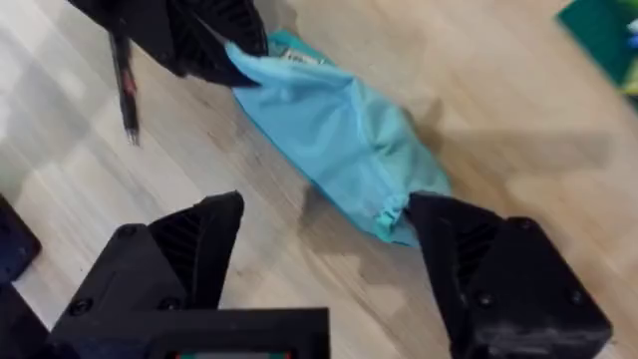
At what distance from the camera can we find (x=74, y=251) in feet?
1.364

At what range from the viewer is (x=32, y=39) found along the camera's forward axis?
0.400m

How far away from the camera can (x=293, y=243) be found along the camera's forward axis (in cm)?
35.6

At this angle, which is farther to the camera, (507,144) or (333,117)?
(507,144)

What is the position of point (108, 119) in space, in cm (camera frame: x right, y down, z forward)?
(-23.0, -5.9, 38.9)

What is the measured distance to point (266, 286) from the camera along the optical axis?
14.43 inches

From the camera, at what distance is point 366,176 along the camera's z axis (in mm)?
276

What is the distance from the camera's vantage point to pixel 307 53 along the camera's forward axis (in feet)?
1.051

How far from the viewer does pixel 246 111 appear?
30.2 cm

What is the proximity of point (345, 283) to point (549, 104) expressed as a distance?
23.4 cm

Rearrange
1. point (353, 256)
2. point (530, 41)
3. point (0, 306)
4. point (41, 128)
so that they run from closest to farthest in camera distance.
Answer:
point (530, 41) < point (353, 256) < point (41, 128) < point (0, 306)

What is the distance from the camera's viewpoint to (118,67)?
36.8cm

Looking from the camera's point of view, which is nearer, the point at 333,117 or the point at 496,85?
the point at 333,117

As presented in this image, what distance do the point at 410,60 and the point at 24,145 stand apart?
0.435m

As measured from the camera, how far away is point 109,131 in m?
0.390

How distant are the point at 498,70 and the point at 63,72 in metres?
0.438

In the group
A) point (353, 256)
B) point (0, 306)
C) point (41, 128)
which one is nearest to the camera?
point (353, 256)

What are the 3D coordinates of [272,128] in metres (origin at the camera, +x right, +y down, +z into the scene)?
(-0.041, -0.038, 0.298)

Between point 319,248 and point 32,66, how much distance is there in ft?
1.232

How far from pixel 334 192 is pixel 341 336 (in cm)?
15.4

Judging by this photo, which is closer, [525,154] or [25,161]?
[525,154]

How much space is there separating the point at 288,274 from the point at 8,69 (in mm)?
391

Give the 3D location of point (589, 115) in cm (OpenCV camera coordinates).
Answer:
(21.1, -4.7, 28.8)
